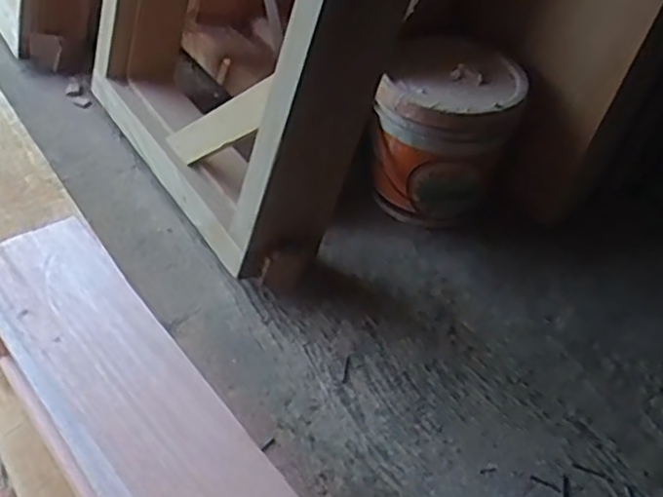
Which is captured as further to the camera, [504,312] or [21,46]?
[21,46]

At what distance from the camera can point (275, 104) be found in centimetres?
71.9

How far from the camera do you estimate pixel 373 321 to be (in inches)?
33.37

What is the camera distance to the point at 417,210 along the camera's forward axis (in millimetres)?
952

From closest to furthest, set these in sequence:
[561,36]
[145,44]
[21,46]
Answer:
[561,36] < [145,44] < [21,46]

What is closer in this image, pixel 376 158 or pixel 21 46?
pixel 376 158

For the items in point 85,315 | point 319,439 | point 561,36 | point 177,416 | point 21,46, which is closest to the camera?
point 177,416

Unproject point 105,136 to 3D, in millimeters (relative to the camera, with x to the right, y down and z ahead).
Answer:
(-341, -169, 1052)

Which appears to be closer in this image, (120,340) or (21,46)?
(120,340)

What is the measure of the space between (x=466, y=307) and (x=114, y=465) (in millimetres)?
507

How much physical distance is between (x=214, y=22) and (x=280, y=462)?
782mm

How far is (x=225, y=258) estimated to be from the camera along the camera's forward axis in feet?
2.77

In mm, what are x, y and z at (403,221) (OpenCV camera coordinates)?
(100, -37, 970)

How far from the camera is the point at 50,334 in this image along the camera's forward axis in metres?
0.57

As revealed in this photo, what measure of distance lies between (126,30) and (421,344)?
2.079 feet

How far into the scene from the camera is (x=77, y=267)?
62.3 cm

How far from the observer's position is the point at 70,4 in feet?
3.65

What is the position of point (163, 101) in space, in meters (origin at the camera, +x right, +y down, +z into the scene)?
(-0.247, -0.215, 1.020)

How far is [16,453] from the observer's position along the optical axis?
64.6cm

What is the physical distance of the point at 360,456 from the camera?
0.72 metres

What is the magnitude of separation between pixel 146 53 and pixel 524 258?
2.064 ft

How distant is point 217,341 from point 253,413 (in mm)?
99

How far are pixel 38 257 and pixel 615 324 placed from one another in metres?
0.67
